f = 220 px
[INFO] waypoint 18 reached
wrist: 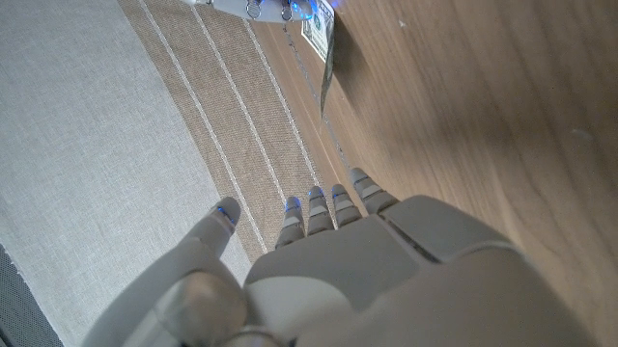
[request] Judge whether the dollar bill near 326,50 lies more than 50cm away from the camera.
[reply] no
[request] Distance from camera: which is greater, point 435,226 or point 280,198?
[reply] point 280,198
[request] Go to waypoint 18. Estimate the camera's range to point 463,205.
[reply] 15.6cm
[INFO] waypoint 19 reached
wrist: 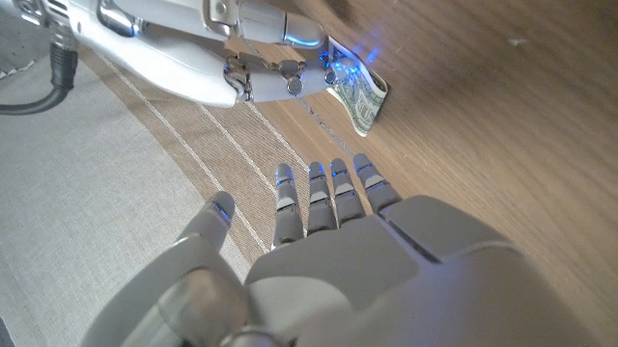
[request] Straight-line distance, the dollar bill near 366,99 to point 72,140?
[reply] 87.3cm
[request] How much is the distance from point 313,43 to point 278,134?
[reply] 48.7cm
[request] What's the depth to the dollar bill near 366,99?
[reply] 20.1cm
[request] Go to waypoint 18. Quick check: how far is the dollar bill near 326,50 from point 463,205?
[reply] 18.5cm
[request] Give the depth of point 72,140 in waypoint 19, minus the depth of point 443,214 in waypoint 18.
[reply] 57.8cm
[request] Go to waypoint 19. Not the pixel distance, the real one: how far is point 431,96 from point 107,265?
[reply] 77.9cm
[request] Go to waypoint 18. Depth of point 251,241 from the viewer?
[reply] 62.6cm
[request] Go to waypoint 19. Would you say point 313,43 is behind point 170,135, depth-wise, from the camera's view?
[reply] no
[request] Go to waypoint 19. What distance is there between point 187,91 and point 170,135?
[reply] 58.2cm
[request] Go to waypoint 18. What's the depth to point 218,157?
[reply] 60.4cm
